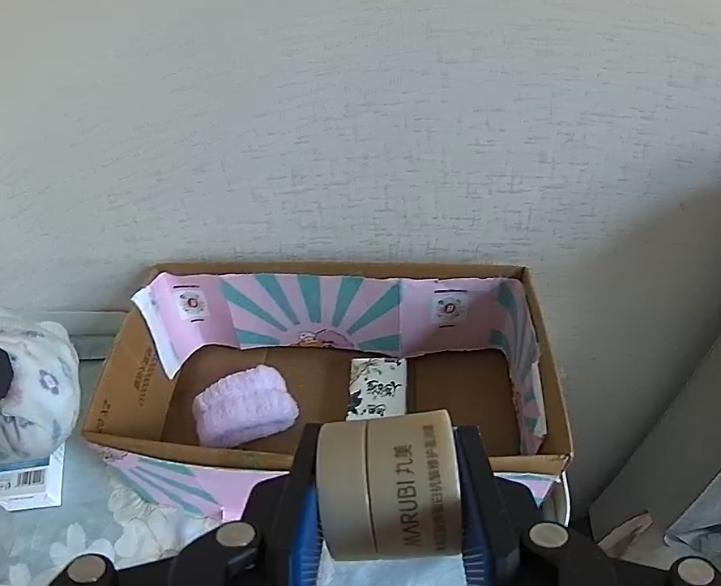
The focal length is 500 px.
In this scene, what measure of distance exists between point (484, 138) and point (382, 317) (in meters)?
0.167

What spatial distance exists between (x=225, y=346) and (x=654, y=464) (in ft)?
1.661

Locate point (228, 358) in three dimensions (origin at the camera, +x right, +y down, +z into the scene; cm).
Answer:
(-12.2, 6.0, 44.6)

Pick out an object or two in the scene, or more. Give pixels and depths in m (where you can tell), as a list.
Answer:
- tan cylindrical jar (392, 490): 0.093 m
- small patterned packet (377, 387): 0.396 m
- floral blue bedsheet (6, 565): 0.300 m
- fluffy lilac roll (245, 408): 0.373 m
- small white carton (28, 479): 0.340 m
- cardboard box (320, 410)

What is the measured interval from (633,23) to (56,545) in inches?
22.94

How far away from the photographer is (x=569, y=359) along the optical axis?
0.472m

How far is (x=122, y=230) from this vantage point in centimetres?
39.3

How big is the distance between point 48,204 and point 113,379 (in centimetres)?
17.6

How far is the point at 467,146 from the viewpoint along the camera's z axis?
0.328 m

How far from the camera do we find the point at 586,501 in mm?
684

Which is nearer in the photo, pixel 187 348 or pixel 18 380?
pixel 18 380

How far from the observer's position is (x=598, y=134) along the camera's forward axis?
1.018 feet

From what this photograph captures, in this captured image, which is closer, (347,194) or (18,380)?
(18,380)

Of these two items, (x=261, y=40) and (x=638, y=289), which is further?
(x=638, y=289)

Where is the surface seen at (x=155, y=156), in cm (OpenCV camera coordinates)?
(-15.5, -10.4, 34.4)

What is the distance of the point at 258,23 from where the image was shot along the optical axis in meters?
0.276

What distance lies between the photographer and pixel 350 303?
407 mm

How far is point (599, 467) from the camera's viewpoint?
0.611 metres
